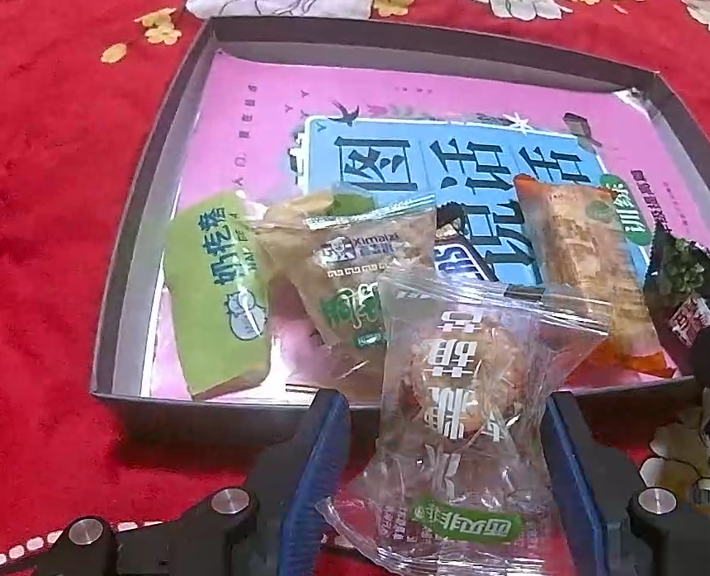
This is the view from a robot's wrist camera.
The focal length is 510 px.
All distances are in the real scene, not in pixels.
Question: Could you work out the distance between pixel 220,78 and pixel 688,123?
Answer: 29.1 centimetres

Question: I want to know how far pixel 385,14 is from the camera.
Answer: 32.2 centimetres

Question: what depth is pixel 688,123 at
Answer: 26.6 centimetres

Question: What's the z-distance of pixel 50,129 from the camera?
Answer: 23.3 centimetres

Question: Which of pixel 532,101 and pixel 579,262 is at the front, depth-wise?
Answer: pixel 579,262

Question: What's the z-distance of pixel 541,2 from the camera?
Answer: 35.8 centimetres

